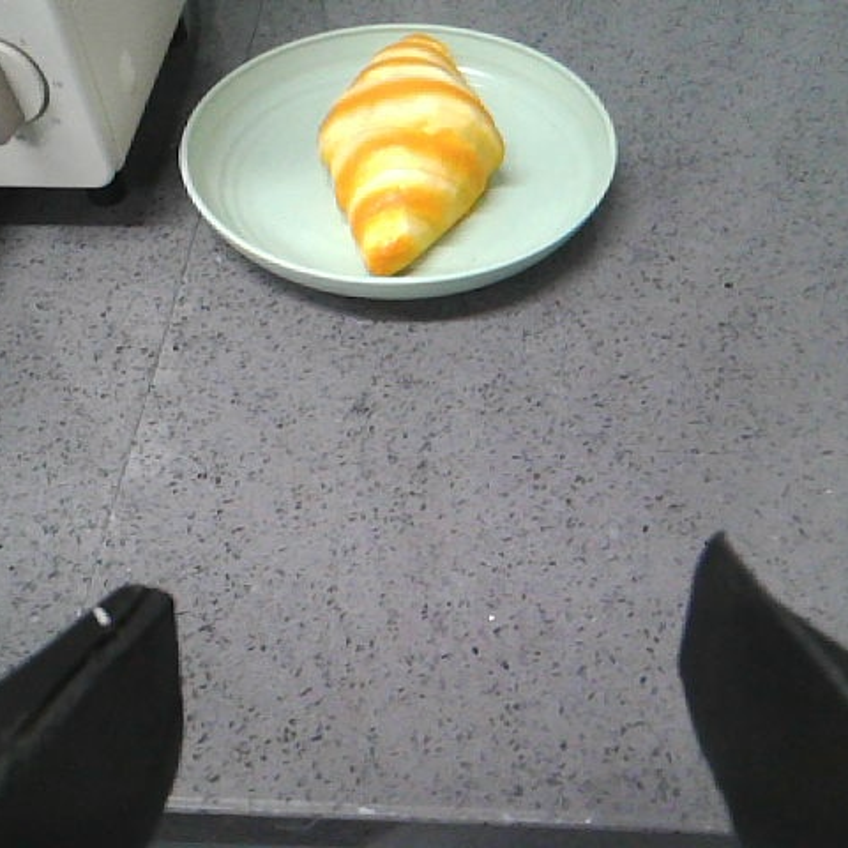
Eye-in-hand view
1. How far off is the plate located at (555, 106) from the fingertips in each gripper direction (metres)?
0.067 right, 0.057 up, 0.357 forward
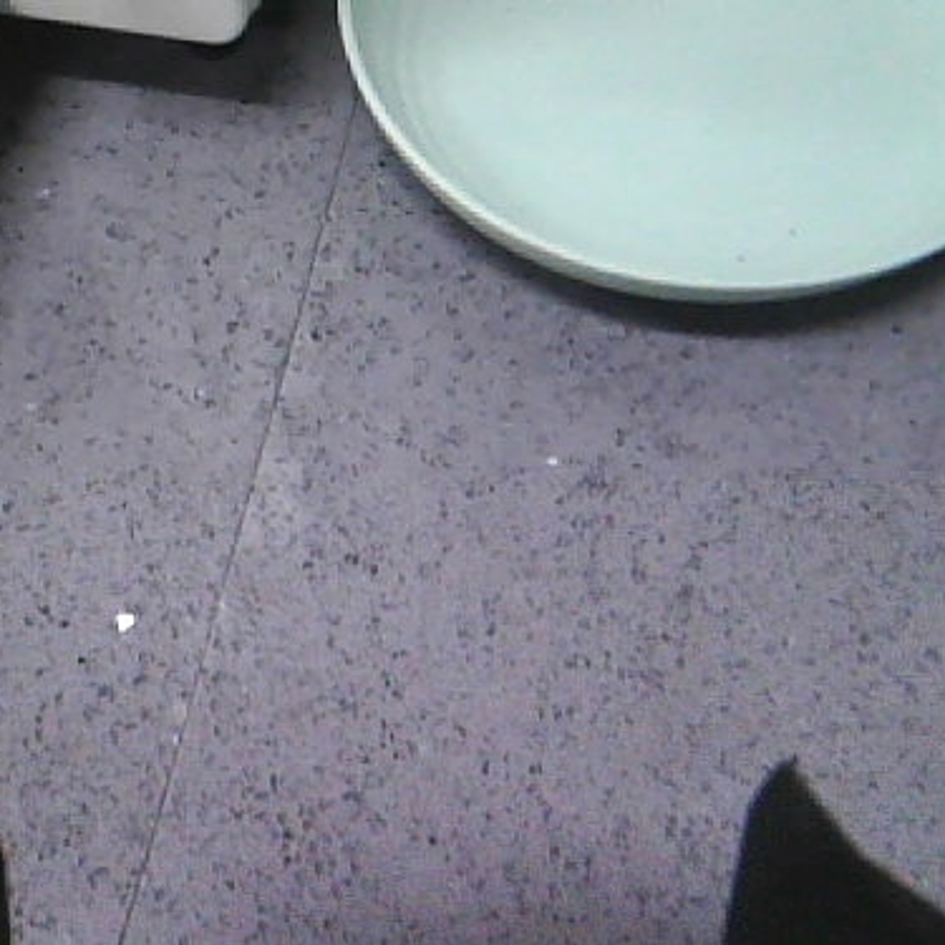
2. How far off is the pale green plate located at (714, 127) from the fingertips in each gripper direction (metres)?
0.100 right, 0.066 up, 0.274 forward
